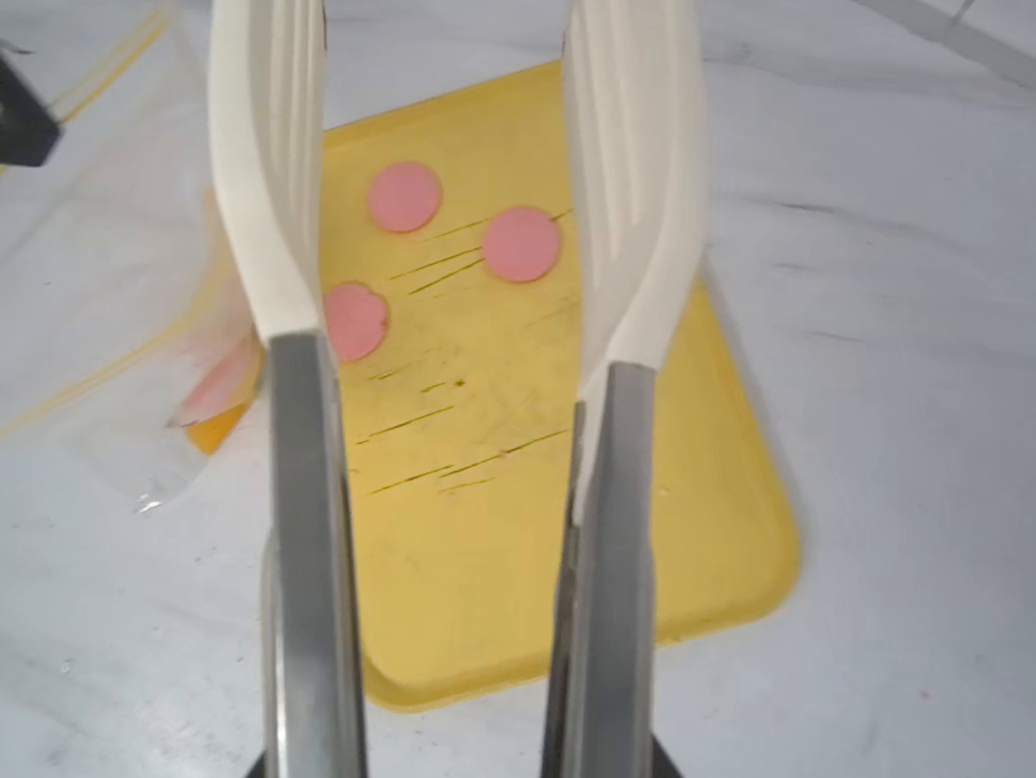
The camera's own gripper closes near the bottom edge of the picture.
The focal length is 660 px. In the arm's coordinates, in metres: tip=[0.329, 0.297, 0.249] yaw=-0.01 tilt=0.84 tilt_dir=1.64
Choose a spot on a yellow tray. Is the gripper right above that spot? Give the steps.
Yellow tray: at (458, 398)
Where the gripper would land: (507, 691)
Error right in the picture ≈ -0.023 m
Error up in the picture ≈ 0.133 m
Picture right, in the arm's axes = (cos(yaw), sin(yaw)) = (cos(-0.01), sin(-0.01)) = (1.000, -0.010)
Picture up, in the arm's axes = (-sin(yaw), cos(yaw)) = (0.010, 1.000)
Move = error right * picture right + error up * picture up = -0.023 * (1.000, -0.010) + 0.133 * (0.010, 1.000) = (-0.022, 0.133) m
New position = tip + move = (0.329, 0.297) + (-0.022, 0.133) = (0.307, 0.430) m
Distance to move = sqrt((-0.022)^2 + 0.133^2) = 0.135 m
Lined up (within 0.02 m)? 0.135 >= 0.02, so no
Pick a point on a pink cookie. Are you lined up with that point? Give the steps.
Pink cookie: at (523, 234)
Where the gripper would land: (507, 691)
Error right in the picture ≈ 0.013 m
Error up in the picture ≈ 0.220 m
Picture right, in the arm's axes = (cos(yaw), sin(yaw)) = (cos(-0.01), sin(-0.01)) = (1.000, -0.010)
Picture up, in the arm's axes = (-sin(yaw), cos(yaw)) = (0.010, 1.000)
Move = error right * picture right + error up * picture up = 0.013 * (1.000, -0.010) + 0.220 * (0.010, 1.000) = (0.015, 0.220) m
New position = tip + move = (0.329, 0.297) + (0.015, 0.220) = (0.344, 0.517) m
Distance to move = sqrt(0.015^2 + 0.220^2) = 0.221 m
Lined up (within 0.02 m)? 0.221 >= 0.02, so no
